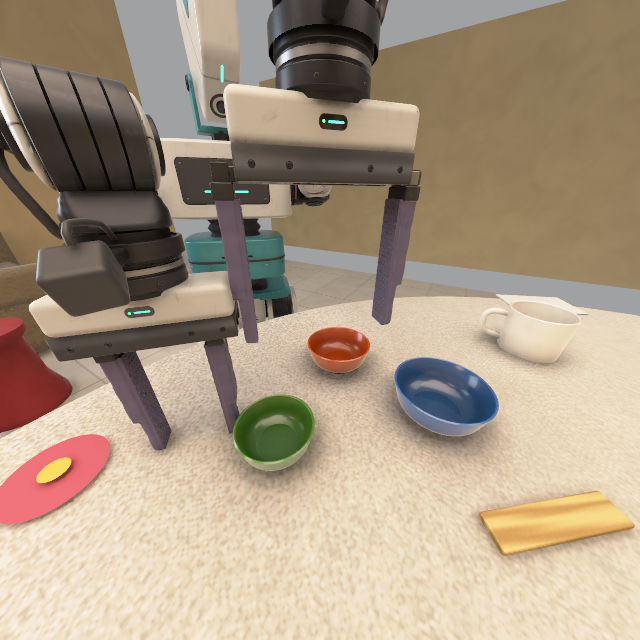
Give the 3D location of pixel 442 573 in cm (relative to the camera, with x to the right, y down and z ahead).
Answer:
(8.9, 18.4, 17.3)

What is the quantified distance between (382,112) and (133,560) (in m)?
0.365

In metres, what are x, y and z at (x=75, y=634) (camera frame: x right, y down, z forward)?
(-0.152, 0.196, 0.148)

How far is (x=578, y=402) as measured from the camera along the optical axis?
31.5 cm

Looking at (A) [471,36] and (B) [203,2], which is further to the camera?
(A) [471,36]

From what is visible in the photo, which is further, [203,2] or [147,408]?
[203,2]

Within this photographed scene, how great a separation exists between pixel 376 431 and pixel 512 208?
412.3cm

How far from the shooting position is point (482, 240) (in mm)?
3446

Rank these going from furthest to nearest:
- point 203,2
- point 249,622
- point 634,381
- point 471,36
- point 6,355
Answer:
point 471,36 → point 6,355 → point 203,2 → point 634,381 → point 249,622

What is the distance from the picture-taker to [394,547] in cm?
18.5

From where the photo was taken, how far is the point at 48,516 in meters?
0.202

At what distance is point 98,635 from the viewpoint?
0.485 feet

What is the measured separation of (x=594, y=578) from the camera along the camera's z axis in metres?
0.171

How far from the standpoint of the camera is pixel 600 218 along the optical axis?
2.803 m

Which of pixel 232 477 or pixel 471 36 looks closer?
pixel 232 477

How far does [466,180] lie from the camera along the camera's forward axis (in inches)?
128.52

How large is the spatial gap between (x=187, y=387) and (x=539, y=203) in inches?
168.63

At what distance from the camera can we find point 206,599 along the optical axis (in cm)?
16.1

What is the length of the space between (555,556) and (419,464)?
0.104 meters

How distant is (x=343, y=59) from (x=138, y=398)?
0.977ft

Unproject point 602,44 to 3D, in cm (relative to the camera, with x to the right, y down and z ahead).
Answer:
(278.1, -271.2, 234.1)

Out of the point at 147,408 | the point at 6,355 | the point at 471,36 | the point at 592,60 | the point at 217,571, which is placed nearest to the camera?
the point at 217,571

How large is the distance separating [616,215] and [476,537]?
437.6 centimetres
